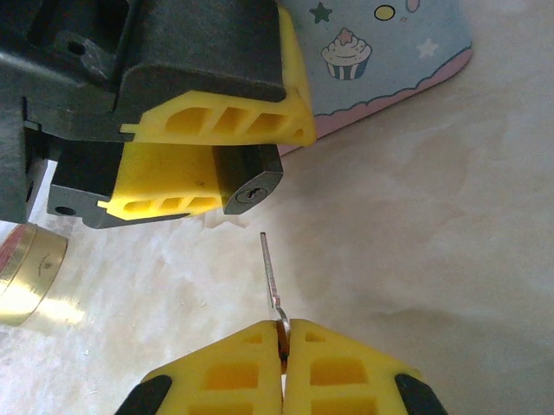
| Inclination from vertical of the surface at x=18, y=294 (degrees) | 5 |
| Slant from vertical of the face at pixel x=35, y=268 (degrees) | 3 |
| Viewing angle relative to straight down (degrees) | 52 |
